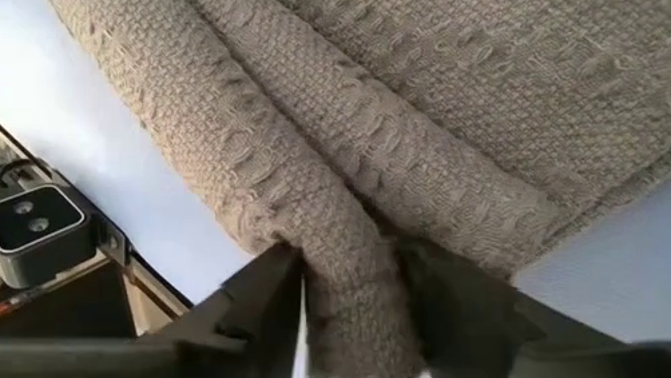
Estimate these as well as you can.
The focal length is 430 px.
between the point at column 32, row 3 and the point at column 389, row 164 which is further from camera the point at column 32, row 3
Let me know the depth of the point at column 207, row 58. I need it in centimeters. 10 centimeters
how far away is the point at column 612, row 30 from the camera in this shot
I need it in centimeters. 8 centimeters
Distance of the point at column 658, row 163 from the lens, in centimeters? 8 centimeters
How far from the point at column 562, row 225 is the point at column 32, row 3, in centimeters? 20 centimeters
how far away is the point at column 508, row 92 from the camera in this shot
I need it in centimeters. 9 centimeters
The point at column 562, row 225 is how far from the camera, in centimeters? 9 centimeters
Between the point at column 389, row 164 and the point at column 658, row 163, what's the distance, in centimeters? 5 centimeters
